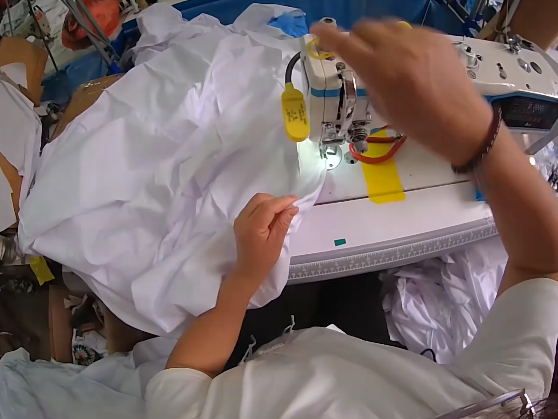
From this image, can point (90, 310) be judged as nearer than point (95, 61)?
Yes

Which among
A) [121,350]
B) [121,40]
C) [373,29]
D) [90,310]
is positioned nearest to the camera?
[373,29]

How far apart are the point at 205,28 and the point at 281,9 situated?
0.746ft

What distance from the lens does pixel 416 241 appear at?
40.9 cm

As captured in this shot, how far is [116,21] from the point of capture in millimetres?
718

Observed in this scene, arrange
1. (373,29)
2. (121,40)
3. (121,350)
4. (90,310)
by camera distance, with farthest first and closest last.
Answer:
1. (121,40)
2. (90,310)
3. (121,350)
4. (373,29)

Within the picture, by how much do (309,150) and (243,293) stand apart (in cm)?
25.5

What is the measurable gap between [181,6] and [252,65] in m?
0.491

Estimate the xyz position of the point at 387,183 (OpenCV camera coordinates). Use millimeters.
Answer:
(185, -43, 437)

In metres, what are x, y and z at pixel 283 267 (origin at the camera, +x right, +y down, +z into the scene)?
(0.007, 0.082, 0.383)

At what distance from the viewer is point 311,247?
421 millimetres

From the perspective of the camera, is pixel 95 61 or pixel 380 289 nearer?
pixel 380 289

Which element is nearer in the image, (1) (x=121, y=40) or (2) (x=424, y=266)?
(2) (x=424, y=266)

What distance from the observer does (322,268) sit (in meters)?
0.419

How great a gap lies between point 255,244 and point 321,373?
17.1cm

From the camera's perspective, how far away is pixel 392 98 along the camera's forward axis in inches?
5.58

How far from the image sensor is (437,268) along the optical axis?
2.057ft

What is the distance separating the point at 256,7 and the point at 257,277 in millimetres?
700

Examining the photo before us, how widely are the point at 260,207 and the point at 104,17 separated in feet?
3.175

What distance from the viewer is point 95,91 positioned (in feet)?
2.113

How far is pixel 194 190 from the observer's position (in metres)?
0.453

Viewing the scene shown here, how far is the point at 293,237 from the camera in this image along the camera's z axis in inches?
16.90

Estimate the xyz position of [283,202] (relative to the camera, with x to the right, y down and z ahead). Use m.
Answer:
(0.005, -0.008, 0.324)
